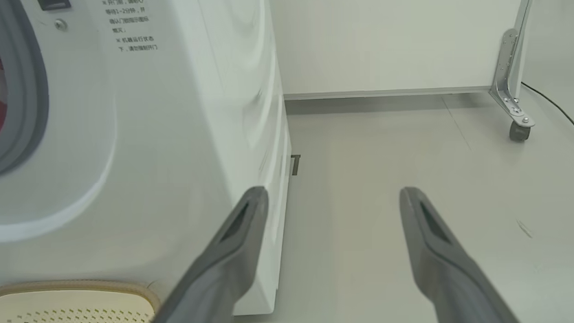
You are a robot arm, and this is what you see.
Point column 192, row 276 is how far from the camera?
7.7 cm
Point column 280, row 321 is how far from the camera?
50.7 cm
The machine at column 190, row 70 is how far from the camera?
27.7 cm
Point column 82, row 138 is how far from the camera?
33.6 cm
Point column 101, row 217 is how far from the camera?
37.1 cm
Point column 69, row 125 is how far from the camera?
33.0 cm
Checking: how far is point column 544, row 297 from my camera right now?
46.5 cm
